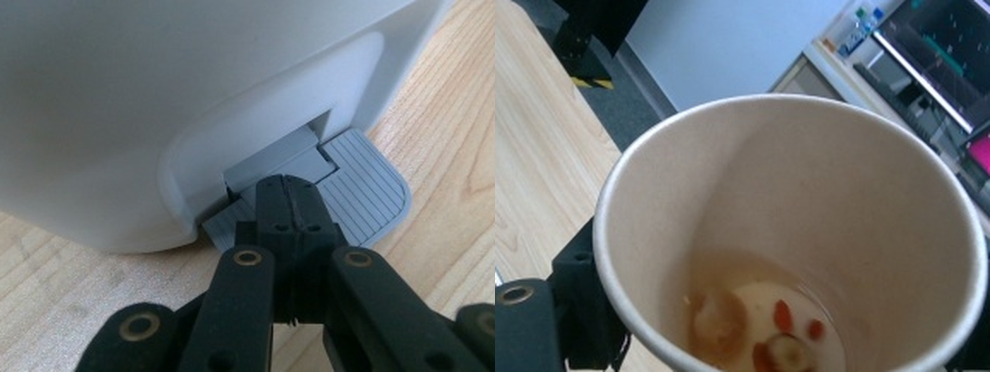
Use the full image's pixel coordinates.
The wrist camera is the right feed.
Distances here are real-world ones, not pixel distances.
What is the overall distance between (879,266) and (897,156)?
29mm

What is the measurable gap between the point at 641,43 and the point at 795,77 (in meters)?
0.832

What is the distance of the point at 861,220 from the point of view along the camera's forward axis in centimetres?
10.3

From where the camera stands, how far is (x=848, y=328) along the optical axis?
0.380 feet

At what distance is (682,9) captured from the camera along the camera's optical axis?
1660mm

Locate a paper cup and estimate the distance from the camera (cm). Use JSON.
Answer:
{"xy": [793, 243], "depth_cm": 12.9}

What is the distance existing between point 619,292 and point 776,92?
1515 mm

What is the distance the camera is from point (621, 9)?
4.972ft

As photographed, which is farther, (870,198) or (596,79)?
(596,79)

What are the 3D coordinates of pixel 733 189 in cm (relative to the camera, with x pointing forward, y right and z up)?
(11.5, -0.3, -0.1)

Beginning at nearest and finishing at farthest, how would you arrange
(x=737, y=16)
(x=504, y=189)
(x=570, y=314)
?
1. (x=570, y=314)
2. (x=504, y=189)
3. (x=737, y=16)

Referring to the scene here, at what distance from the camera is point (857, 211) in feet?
0.339

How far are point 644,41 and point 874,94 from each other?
3.612ft

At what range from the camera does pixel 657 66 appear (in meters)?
1.797

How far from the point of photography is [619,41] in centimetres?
158.1

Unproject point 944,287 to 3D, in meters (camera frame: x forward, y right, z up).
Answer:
(0.073, 0.040, -0.020)

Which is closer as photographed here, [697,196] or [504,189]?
[697,196]

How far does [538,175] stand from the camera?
0.404m
